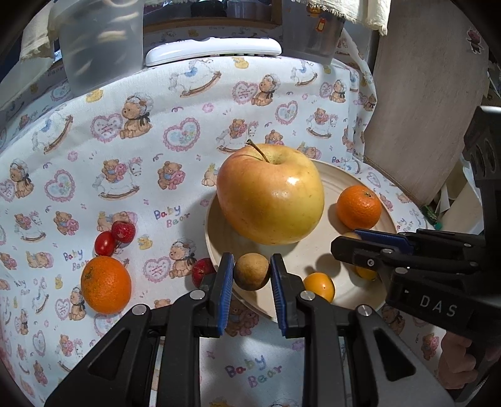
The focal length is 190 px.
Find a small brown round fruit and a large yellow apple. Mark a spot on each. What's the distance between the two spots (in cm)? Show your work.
Small brown round fruit: pixel (252, 271), depth ~ 10.8 cm
Large yellow apple: pixel (270, 196), depth ~ 12.1 cm
Offset in the image plane ~ 4.6 cm
Depth offset = 12.1 - 10.8 = 1.3 cm
Straight-line distance = sqrt(offset in the image plane**2 + depth offset**2) = sqrt(4.6**2 + 1.3**2) = 4.8 cm
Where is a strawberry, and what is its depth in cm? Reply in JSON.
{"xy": [124, 232], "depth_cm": 15.6}
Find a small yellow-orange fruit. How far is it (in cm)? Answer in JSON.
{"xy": [319, 286], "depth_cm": 12.4}
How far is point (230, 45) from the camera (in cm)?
13.4
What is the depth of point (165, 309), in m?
0.072
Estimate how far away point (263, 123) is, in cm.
21.0
